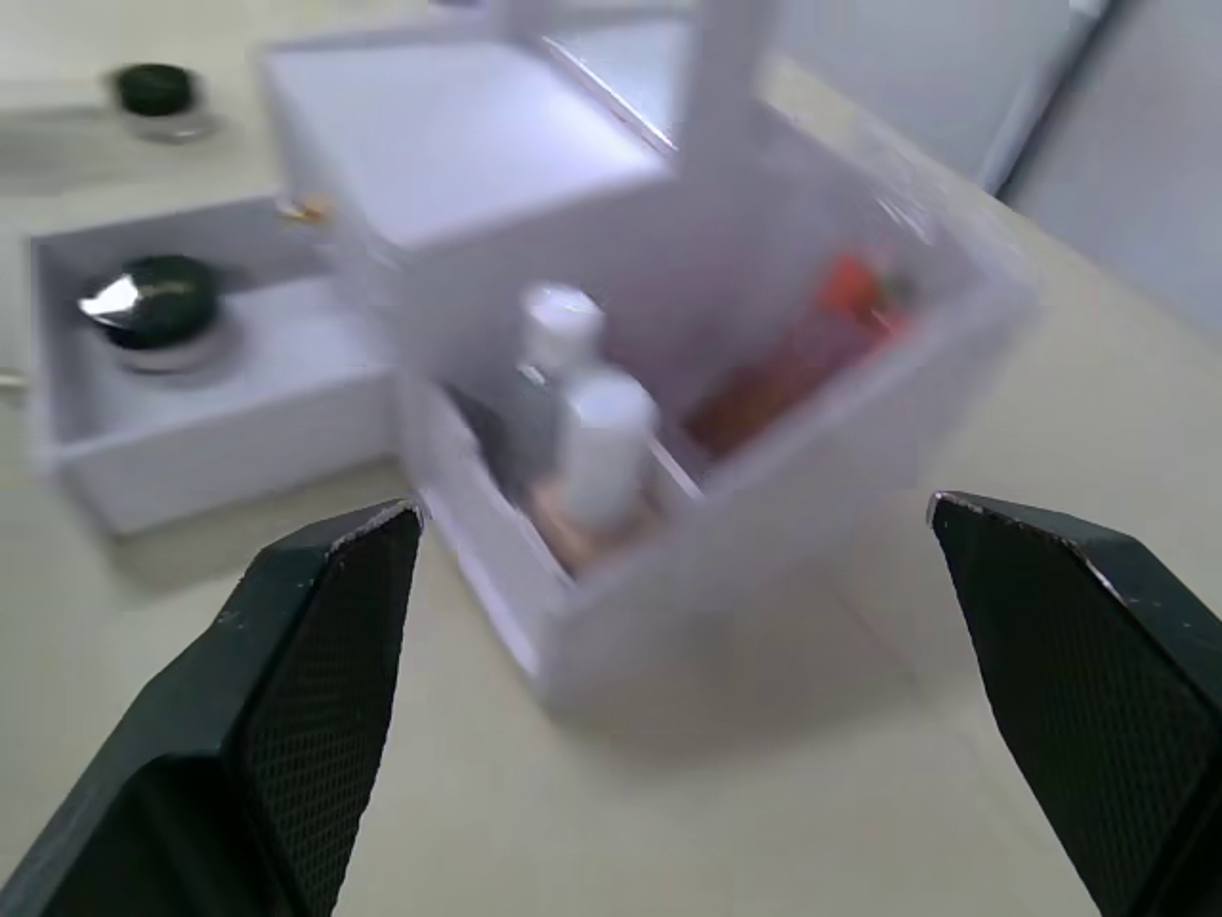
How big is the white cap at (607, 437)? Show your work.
Real span ≈ 4.8 cm
Endpoints: (595, 530), (616, 371)
Apparent span = √((616 - 595)² + (530 - 371)²) = 160 px
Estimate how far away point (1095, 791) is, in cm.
6.9
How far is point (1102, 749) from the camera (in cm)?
6.8
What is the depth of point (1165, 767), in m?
0.061
